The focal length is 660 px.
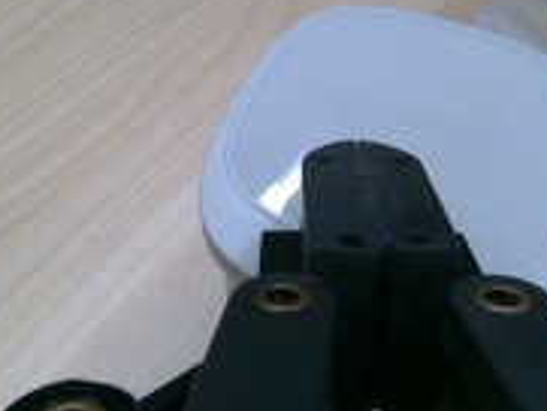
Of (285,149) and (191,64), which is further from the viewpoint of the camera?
(191,64)

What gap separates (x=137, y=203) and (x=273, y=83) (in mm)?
146

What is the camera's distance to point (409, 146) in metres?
0.124

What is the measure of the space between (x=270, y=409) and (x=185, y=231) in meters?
0.205

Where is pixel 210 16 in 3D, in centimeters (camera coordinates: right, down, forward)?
(-3.3, -9.9, 34.5)

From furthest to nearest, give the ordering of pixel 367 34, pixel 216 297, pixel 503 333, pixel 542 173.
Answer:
pixel 216 297 > pixel 367 34 > pixel 542 173 > pixel 503 333

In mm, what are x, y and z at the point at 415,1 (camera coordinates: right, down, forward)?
(79, -112, 356)

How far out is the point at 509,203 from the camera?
11.2 cm

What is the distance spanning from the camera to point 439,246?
84 mm

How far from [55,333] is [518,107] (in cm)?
17.5

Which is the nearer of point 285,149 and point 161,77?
point 285,149

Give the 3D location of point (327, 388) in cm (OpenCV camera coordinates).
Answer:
(0.5, 1.8, 6.3)

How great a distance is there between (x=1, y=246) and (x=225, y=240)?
176 mm

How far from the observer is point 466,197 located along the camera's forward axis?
115 mm

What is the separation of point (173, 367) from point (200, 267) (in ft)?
0.132

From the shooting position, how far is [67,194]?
272 mm

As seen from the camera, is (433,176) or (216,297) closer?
(433,176)

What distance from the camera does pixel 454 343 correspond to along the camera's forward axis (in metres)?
0.072

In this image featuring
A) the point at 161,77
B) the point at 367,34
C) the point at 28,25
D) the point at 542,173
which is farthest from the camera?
the point at 28,25

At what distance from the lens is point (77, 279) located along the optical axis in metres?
0.247

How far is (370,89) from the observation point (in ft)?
0.440

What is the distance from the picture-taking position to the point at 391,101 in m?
0.132

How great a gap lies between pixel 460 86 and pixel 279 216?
5.2cm
